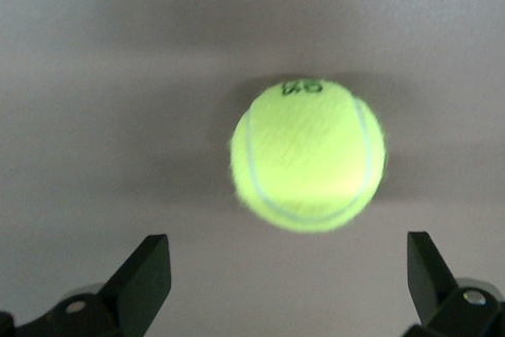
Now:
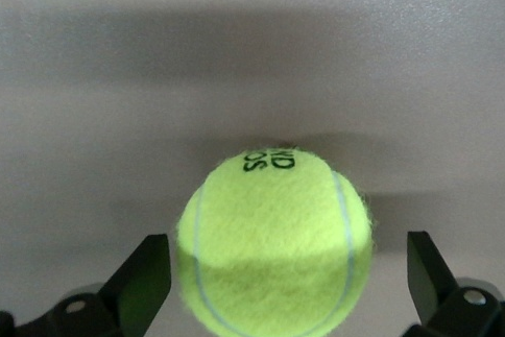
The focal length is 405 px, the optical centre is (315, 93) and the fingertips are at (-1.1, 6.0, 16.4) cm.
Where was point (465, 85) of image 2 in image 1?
[474, 52]
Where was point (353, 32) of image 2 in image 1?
[369, 4]
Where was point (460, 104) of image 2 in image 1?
[469, 68]
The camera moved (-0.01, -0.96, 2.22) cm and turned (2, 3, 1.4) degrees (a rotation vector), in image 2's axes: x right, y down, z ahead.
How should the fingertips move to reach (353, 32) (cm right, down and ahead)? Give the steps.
In image 1: (369, 4)
Lens distortion: small
With the camera's turn undone = (369, 4) rotated by (-2, -3, -1.4) degrees = (345, 18)
Disparity in y = 18 - 32 = -14 px
Pixels from centre = 18 - 93 = -75 px
Depth = (focal length * move down - pixels from centre * move ahead) / disparity = (405 * (-0.96) - (-75) * 2.22) / (-14) = (-388.8 - (-166.5)) / (-14) = -222.3 / (-14) = 15.9 cm
Right of the camera = (x - centre x) * depth / focal length = (353 - 315) * 15.9 / 405 = 1.5 cm
Down from the camera = (y - centre y) * depth / focal length = (32 - 93) * 15.9 / 405 = -2.4 cm
Offset = (right, down, depth) - fingertips = (1.5, -2.4, 15.9) - (-1.1, 6.0, 16.4) = (2.6, -8.4, -0.5) cm
Is that point where the fingertips would close? no
